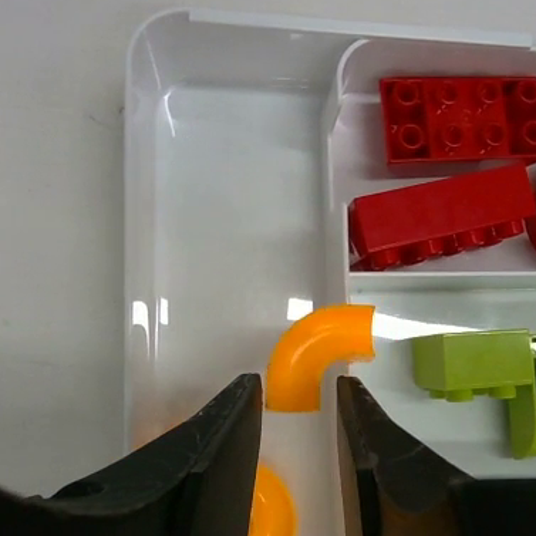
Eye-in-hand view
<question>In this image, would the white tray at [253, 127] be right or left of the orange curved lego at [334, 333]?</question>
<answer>left</answer>
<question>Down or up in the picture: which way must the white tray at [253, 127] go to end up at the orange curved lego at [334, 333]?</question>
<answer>down</answer>
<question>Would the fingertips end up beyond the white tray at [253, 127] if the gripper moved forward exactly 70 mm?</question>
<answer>no</answer>
